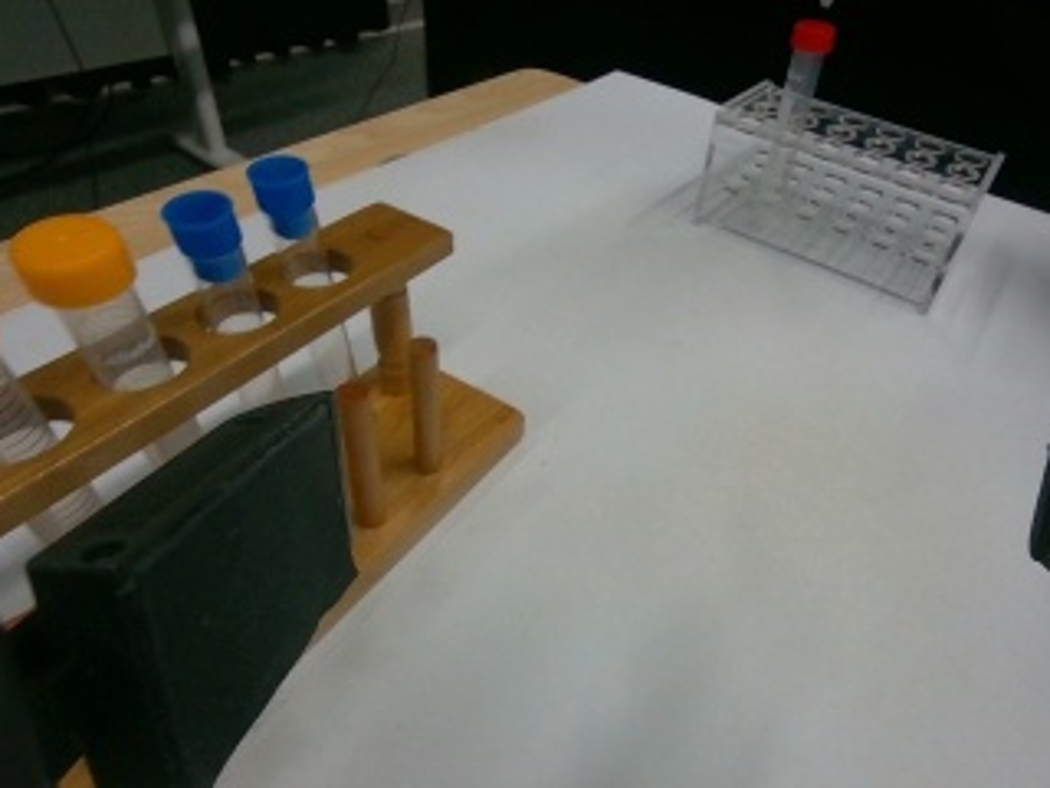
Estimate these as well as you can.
What's the end-to-end length of the blue cap seen at (x=277, y=172) (centimetres)? Approx. 2.2 cm.
How wide should I open the fingers to get around the blue cap seen at (x=277, y=172) (centimetres)? Approx. 1.4 cm.
how far away is the wooden tube rack from the camera in this shot
[centimetres] Approx. 24.1 cm.
Give me the depth of the orange cap seen at (x=70, y=254). [centimetres] Approx. 15.1 cm.
